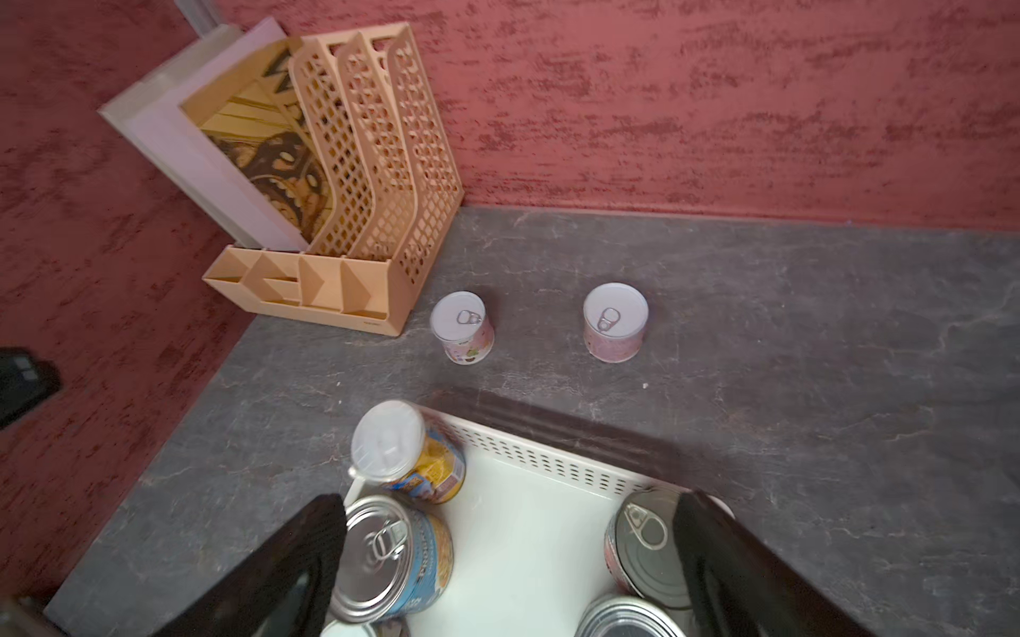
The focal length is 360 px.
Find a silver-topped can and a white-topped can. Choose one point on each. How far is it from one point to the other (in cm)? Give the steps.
Silver-topped can: pixel (394, 569), depth: about 29.1 cm
White-topped can: pixel (614, 303), depth: about 44.1 cm
Difference across the image: about 30.4 cm
Depth difference = 44.1 - 29.1 = 15.0 cm
Straight-line distance = sqrt(difference across the image^2 + depth difference^2) = sqrt(30.4^2 + 15.0^2) = 33.9 cm
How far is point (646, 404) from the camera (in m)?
0.43
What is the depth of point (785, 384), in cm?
41.0
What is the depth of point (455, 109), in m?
0.58
